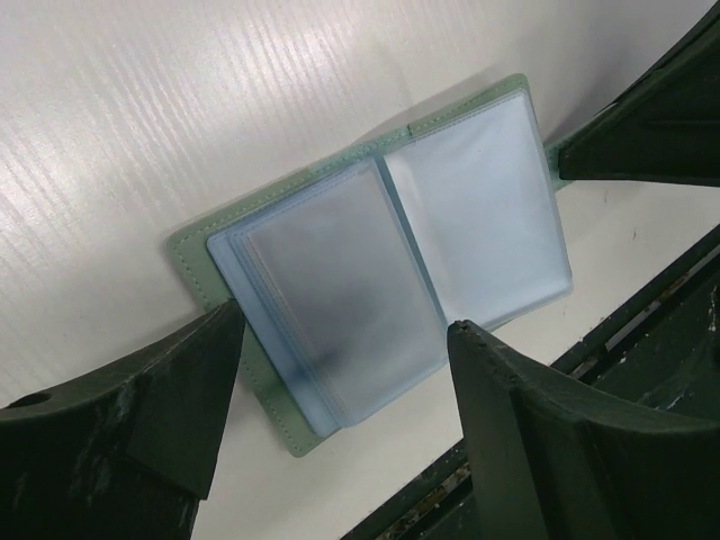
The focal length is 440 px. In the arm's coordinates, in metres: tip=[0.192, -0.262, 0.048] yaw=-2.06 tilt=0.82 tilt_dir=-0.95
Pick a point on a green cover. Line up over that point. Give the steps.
Green cover: at (194, 263)
Going straight down, the gripper lands at: (314, 311)
Gap right in the image ≈ -0.044 m
Gap up in the image ≈ 0.022 m
Image right, in the arm's axes = (cos(yaw), sin(yaw)) = (cos(-2.06), sin(-2.06)) = (-0.470, -0.883)
Image up, in the arm's axes = (-sin(yaw), cos(yaw)) = (0.883, -0.470)
Move = gap right × image right + gap up × image up = -0.044 × (-0.470, -0.883) + 0.022 × (0.883, -0.470) = (0.040, 0.029) m
New position = tip + move = (0.192, -0.262) + (0.040, 0.029) = (0.232, -0.233) m
Distance to move = √(0.040² + 0.029²) = 0.049 m
Lined up to begin with (within 0.02 m)? 0.049 ≥ 0.02, so no
